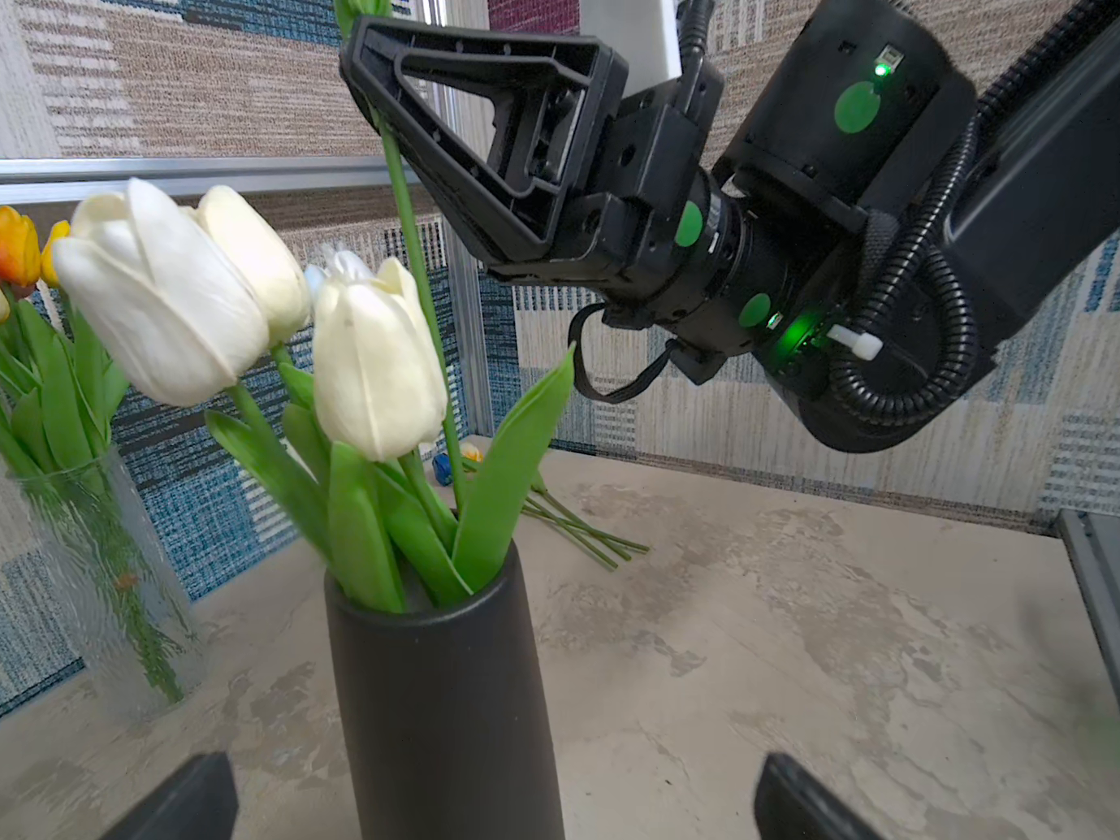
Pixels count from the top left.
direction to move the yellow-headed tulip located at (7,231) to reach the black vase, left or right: right
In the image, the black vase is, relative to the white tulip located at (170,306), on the right.
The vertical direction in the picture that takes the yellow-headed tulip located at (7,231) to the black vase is down.
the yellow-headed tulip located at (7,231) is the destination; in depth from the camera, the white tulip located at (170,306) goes farther
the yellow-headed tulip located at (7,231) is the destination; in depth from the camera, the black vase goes farther
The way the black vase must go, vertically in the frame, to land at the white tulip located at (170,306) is up.
